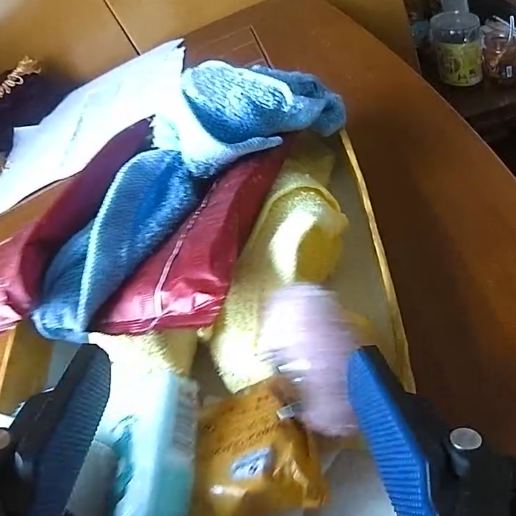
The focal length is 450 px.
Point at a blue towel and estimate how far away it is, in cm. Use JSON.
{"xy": [228, 111], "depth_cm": 20.3}
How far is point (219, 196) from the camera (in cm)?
19.9
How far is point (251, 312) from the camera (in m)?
0.182
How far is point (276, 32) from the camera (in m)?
0.499
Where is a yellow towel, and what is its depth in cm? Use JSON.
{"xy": [295, 238], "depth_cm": 17.4}
